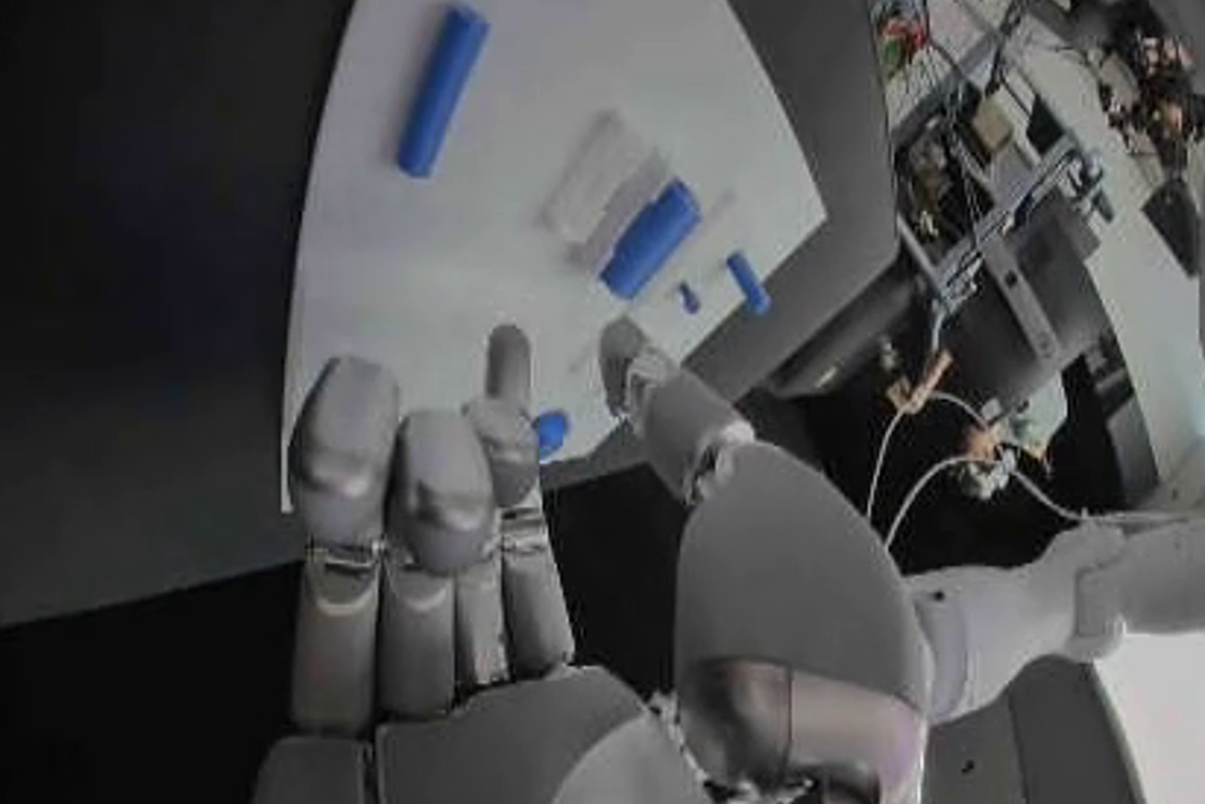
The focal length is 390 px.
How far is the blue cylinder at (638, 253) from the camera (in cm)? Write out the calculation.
Physical size ≈ 6.1 cm
Edge pixels: (610, 289), (688, 193)
Size in the image = sqrt((688 - 610)^2 + (289 - 193)^2) = 124 px
Depth = focal length * physical size / size in the image = 390 * 6.1 / 124 = 19.2 cm
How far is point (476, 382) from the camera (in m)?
0.28
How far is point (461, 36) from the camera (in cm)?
9.2
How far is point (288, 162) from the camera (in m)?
0.11
